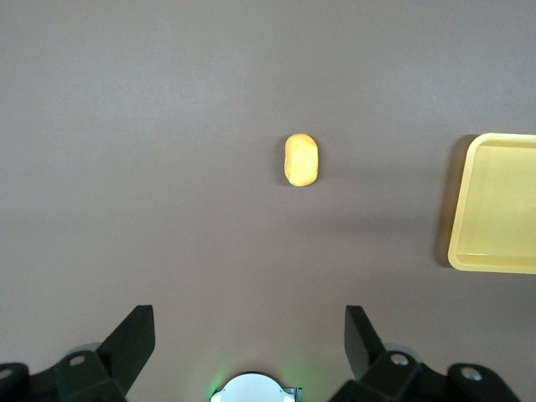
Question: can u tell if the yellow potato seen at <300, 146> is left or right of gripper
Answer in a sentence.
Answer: To line up with the yellow potato seen at <300, 146>, the gripper must shift right.

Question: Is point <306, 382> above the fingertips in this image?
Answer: No.

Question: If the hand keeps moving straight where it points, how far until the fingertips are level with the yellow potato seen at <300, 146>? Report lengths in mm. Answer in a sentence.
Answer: The gripper's remaining advance to be level with the yellow potato seen at <300, 146> is 395 millimeters.

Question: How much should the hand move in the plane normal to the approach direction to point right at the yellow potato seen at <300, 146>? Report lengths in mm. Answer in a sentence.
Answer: The alignment correction needed for the yellow potato seen at <300, 146> in the tool frame is 59 millimeters right and 125 millimeters up.

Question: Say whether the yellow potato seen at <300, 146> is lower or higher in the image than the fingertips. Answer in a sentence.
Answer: The yellow potato seen at <300, 146> is higher in the image.

